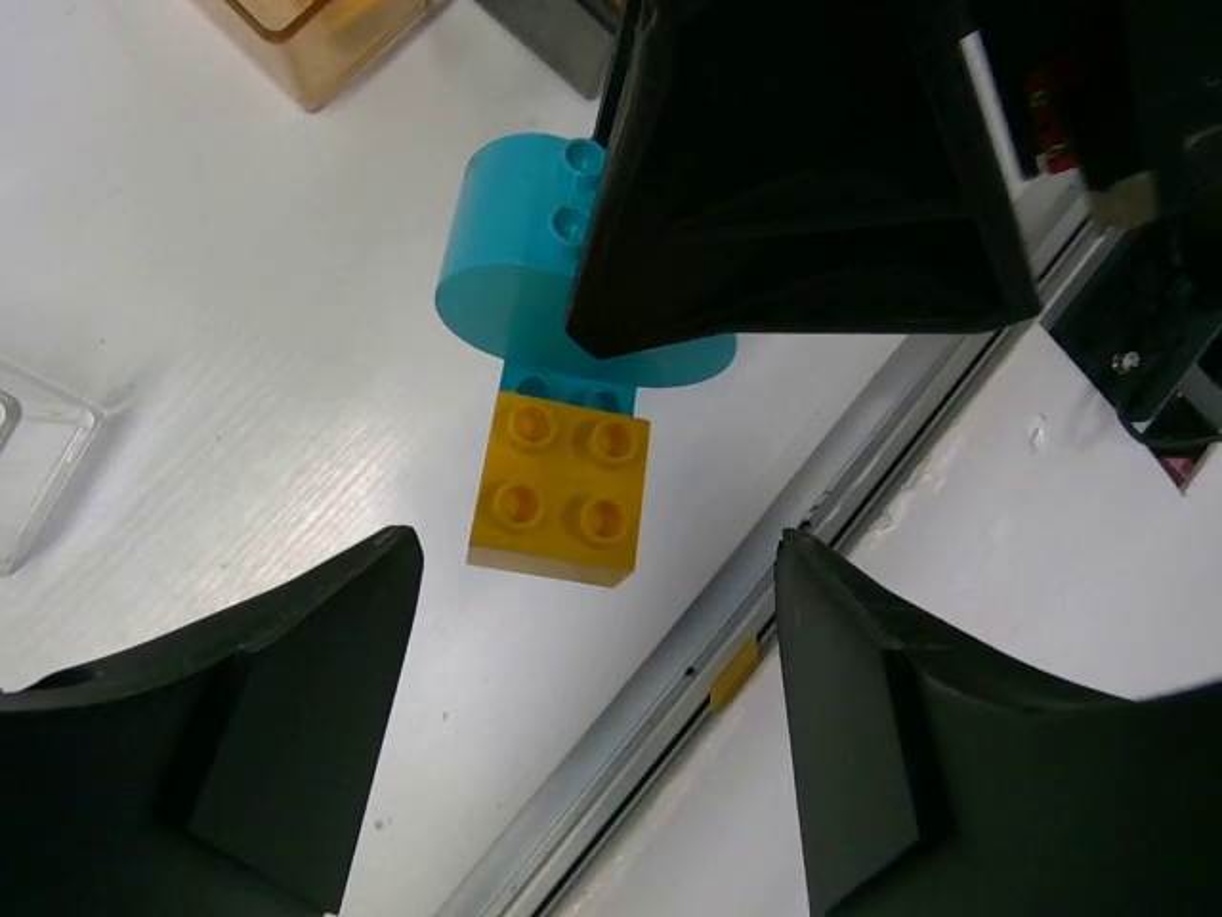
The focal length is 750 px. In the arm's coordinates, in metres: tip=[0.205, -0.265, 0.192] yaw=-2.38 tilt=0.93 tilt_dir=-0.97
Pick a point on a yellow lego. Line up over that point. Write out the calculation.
Yellow lego: at (564, 482)
Going straight down, the gripper lands at: (580, 549)
Error right in the picture ≈ -0.004 m
Error up in the picture ≈ 0.013 m
Picture right, in the arm's axes = (cos(yaw), sin(yaw)) = (cos(-2.38), sin(-2.38)) = (-0.724, -0.690)
Picture up, in the arm's axes = (-sin(yaw), cos(yaw)) = (0.690, -0.724)
Move = error right * picture right + error up * picture up = -0.004 * (-0.724, -0.690) + 0.013 * (0.690, -0.724) = (0.012, -0.007) m
Goal = tip + move = (0.205, -0.265) + (0.012, -0.007) = (0.217, -0.272) m
Distance to move = sqrt(0.012^2 + (-0.007)^2) = 0.014 m
Already lined up (within 0.02 m)? 0.014 < 0.02, so yes
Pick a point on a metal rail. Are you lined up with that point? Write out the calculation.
Metal rail: at (726, 631)
Going straight down, the gripper lands at: (580, 549)
Error right in the picture ≈ 0.101 m
Error up in the picture ≈ -0.055 m
Picture right, in the arm's axes = (cos(yaw), sin(yaw)) = (cos(-2.38), sin(-2.38)) = (-0.724, -0.690)
Picture up, in the arm's axes = (-sin(yaw), cos(yaw)) = (0.690, -0.724)
Move = error right * picture right + error up * picture up = 0.101 * (-0.724, -0.690) + (-0.055) * (0.690, -0.724) = (-0.111, -0.030) m
Goal = tip + move = (0.205, -0.265) + (-0.111, -0.030) = (0.094, -0.295) m
Distance to move = sqrt((-0.111)^2 + (-0.030)^2) = 0.115 m
Lined up (within 0.02 m)? 0.115 >= 0.02, so no
